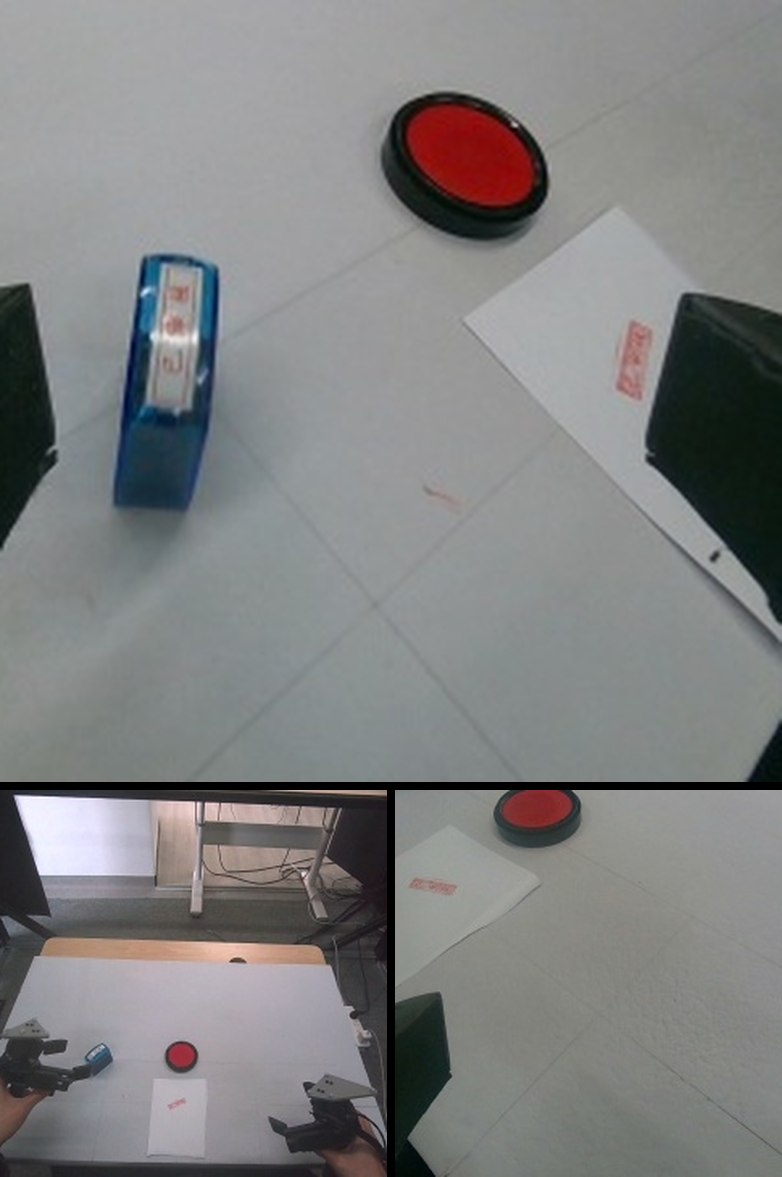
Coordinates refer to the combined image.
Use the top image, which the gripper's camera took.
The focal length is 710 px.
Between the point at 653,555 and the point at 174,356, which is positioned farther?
the point at 653,555

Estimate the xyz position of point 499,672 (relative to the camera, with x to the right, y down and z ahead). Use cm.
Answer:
(3.0, 7.9, 20.3)

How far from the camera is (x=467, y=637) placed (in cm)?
20.4

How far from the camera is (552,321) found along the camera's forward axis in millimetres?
276

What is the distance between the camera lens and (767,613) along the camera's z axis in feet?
0.809

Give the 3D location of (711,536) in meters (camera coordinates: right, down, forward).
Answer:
(0.107, 0.049, 0.254)

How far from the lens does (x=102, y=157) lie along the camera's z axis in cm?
23.8

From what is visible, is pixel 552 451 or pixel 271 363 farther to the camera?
pixel 552 451

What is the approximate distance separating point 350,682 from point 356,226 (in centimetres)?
15.9

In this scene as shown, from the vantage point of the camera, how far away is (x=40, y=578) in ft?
0.552

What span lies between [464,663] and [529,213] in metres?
0.170

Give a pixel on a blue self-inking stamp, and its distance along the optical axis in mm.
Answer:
(171,382), 159 mm

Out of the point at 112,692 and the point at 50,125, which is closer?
the point at 112,692

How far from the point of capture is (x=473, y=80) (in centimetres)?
33.3

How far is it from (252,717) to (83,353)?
0.113 m

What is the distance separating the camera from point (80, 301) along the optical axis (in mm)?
208

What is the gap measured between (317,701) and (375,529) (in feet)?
0.167

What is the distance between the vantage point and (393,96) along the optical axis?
1.010ft
